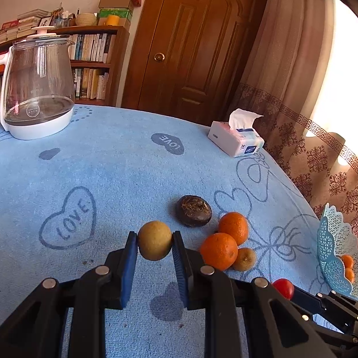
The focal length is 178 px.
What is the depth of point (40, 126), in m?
0.243
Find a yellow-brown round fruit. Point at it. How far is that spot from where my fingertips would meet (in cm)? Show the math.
Where the fingertips would meet: pixel (154, 237), depth ≈ 13.1 cm
Yellow-brown round fruit: pixel (155, 240), depth ≈ 10.9 cm
Forward = object depth - fingertip depth = 10.9 - 13.1 = -2.2 cm
Right of the fingertips ≈ 0.1 cm
Down from the fingertips ≈ -0.3 cm
Total distance = √(forward² + right² + down²) = √((-2.2)² + 0.1² + (-0.3)²) = 2.2 cm
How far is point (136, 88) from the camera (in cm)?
115.6
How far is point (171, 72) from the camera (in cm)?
106.9
